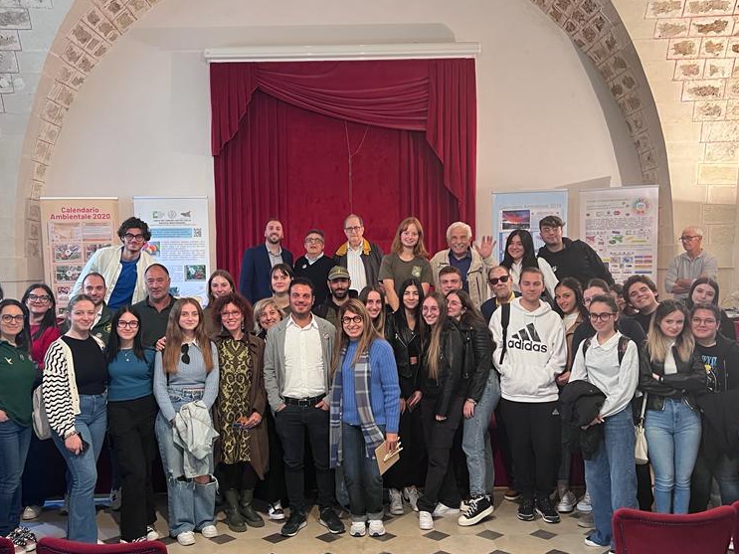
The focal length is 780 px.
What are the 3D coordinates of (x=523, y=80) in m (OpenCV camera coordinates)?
(1.65, -2.11, 8.52)

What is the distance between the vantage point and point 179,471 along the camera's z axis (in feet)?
15.4

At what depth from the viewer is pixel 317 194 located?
844 cm

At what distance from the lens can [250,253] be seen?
649 centimetres

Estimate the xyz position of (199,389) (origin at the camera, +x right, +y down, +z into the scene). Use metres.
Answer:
(-1.03, 0.68, 4.70)

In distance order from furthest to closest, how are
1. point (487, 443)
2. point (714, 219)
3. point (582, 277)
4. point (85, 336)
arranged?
1. point (714, 219)
2. point (582, 277)
3. point (487, 443)
4. point (85, 336)

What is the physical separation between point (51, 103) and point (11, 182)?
2.97 ft

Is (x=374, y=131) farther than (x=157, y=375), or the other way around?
(x=374, y=131)

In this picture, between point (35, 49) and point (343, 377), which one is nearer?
point (343, 377)

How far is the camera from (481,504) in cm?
501

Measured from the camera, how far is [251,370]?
16.1ft

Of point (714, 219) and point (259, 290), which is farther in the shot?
point (714, 219)

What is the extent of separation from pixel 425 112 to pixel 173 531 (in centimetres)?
520

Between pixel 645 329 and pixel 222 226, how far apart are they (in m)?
4.85

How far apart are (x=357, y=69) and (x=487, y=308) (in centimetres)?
392

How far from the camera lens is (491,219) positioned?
8389mm

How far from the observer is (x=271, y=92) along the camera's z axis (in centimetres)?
825

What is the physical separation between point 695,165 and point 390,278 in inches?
157

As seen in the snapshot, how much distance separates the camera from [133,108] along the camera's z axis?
835cm

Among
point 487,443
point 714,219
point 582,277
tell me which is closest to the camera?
point 487,443

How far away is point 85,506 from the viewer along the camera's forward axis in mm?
4352

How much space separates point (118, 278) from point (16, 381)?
1.32 metres

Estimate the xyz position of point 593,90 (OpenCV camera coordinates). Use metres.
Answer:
(2.39, -2.00, 8.53)
